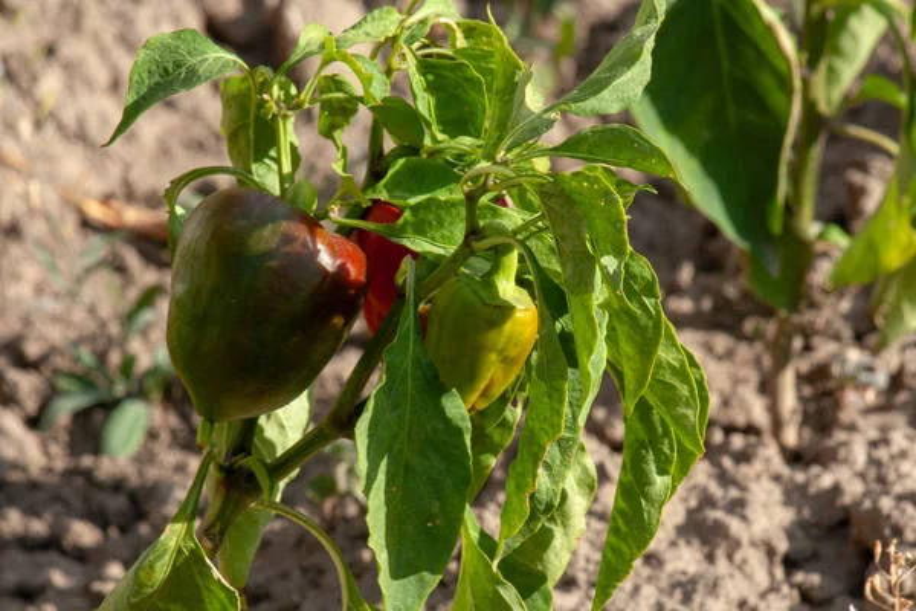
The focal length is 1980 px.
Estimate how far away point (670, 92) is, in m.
1.107
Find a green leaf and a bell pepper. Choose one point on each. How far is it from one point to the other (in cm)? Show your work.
Green leaf: at (573, 329), depth ≈ 70.0 cm
Bell pepper: at (258, 301), depth ≈ 74.4 cm
Offset in the image plane ≈ 11.6 cm
Depth offset = 74.4 - 70.0 = 4.4 cm
Straight-line distance = √(offset in the image plane² + depth offset²) = √(11.6² + 4.4²) = 12.4 cm
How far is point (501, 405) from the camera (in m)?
0.787
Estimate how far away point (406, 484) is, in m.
0.713
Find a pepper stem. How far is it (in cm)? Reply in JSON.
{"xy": [501, 261], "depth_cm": 73.1}
